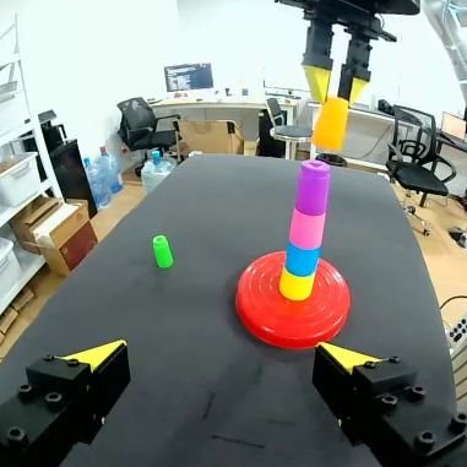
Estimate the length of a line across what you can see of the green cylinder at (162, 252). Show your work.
True size ≈ 6.2 cm
Edge pixels: (158, 235), (166, 267)
Apparent size = √((166 − 158)² + (267 − 235)²) = 33 px
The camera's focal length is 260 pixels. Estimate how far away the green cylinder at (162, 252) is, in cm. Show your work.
Distance = focal length × true size ÷ apparent size = 260 × 6.2 ÷ 33 = 48.8 cm
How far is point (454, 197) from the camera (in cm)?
245.1
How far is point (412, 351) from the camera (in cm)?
29.4
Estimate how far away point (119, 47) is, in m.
2.095
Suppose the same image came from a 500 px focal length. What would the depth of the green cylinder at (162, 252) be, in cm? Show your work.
Distance = focal length × true size ÷ apparent size = 500 × 6.2 ÷ 33 = 93.9 cm
